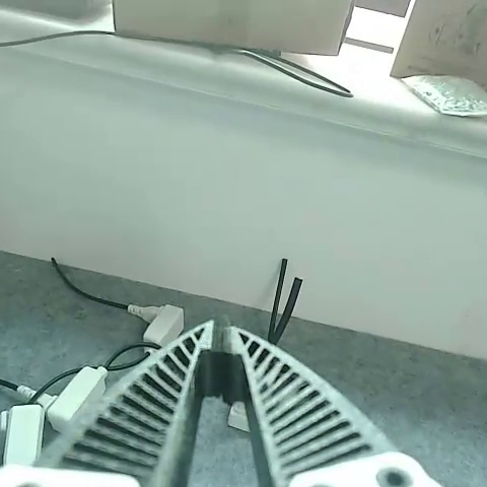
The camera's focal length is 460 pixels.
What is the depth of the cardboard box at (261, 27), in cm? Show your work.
True span: about 18.2 cm
Edges: (116, 27), (347, 27)
Span in pixels = 347 - 116 = 231 px
Distance from the camera = focal length * true span / span in pixels = 460 * 18.2 / 231 = 36.2 cm
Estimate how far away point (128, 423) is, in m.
0.090
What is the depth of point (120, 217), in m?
0.480
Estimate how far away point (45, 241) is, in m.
0.515
